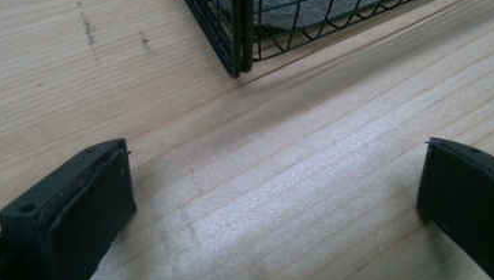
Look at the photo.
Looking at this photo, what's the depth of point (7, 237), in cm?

Maybe 5.1 centimetres.

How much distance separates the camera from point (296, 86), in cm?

11.7 centimetres, roughly.

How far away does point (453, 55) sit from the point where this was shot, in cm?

Roughly 12.5 centimetres.

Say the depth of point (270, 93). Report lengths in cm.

Roughly 11.6 centimetres from the viewpoint.

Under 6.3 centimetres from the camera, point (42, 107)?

No.

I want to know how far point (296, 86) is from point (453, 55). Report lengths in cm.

My estimate is 7.0 centimetres.

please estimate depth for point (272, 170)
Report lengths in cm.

I'd estimate 10.3 centimetres.

